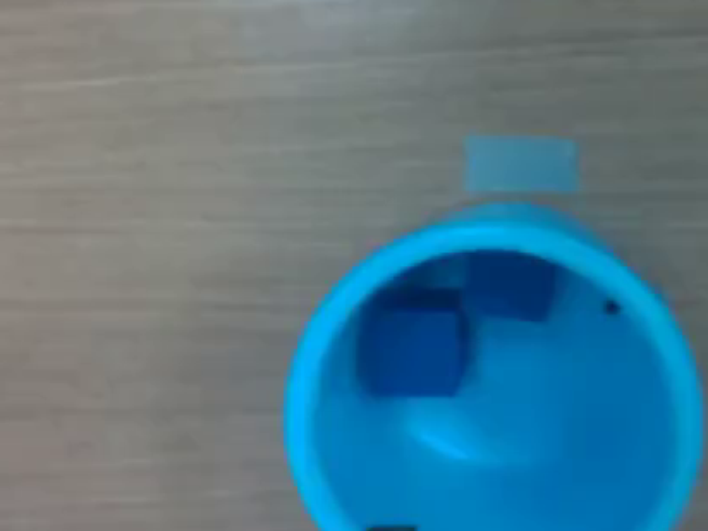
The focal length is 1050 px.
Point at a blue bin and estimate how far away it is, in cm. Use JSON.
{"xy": [659, 459], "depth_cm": 26.2}
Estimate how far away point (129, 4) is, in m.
0.309
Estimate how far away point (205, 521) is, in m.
0.339
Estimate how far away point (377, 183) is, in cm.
31.6
